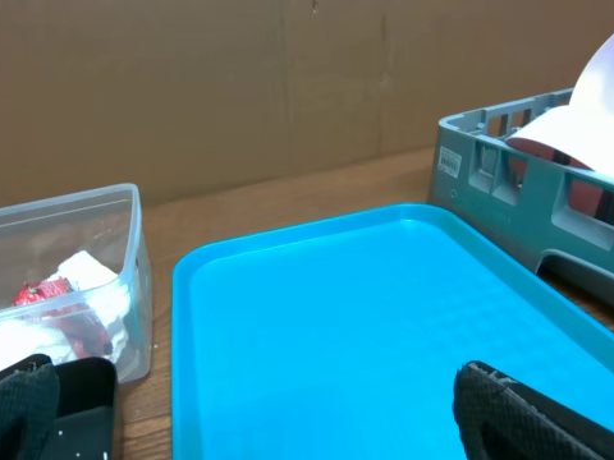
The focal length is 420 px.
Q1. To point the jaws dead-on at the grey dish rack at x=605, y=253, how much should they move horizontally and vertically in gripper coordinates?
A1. 25.7 cm right, then 7.6 cm down

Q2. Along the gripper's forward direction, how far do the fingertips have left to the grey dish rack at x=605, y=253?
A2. 19.6 cm

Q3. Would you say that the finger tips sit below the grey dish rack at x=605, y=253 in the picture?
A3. yes

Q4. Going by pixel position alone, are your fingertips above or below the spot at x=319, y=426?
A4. above

